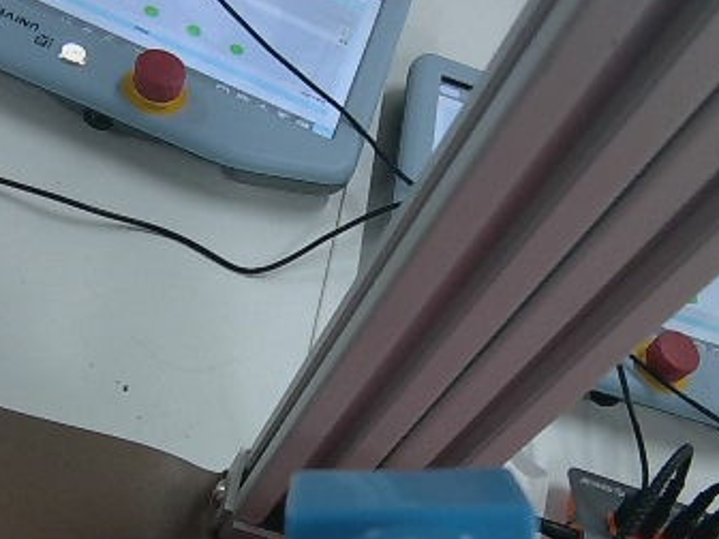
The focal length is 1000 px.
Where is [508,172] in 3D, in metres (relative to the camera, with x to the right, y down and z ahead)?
(0.029, -0.019, 0.200)

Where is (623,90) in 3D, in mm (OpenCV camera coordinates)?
(48, -32, 186)

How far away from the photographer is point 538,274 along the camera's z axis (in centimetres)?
22.1

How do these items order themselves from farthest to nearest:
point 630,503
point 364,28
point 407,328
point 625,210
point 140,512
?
point 364,28 > point 630,503 > point 140,512 > point 407,328 > point 625,210

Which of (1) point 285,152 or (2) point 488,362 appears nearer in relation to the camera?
(2) point 488,362

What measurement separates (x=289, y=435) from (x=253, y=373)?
0.814 ft

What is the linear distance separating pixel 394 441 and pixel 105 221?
32.6cm

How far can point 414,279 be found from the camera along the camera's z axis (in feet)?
0.75

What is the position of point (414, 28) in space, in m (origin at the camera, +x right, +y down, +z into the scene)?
(0.040, -0.178, 0.762)

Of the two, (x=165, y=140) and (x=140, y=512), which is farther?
(x=165, y=140)

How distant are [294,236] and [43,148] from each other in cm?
15.2

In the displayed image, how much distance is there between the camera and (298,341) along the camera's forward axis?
1.839 feet

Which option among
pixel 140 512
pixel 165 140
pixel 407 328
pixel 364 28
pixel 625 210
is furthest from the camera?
pixel 364 28

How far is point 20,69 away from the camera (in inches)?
22.38

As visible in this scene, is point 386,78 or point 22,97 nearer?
point 22,97

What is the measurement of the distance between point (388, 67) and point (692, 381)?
281mm

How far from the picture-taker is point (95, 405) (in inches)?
19.46

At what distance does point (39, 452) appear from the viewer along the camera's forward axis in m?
0.35

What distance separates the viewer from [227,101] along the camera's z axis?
0.60 meters

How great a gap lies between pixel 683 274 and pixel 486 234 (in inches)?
1.67

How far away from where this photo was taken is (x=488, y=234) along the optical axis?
21.7cm

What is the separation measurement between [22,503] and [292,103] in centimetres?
34.3

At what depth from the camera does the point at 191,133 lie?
579 mm
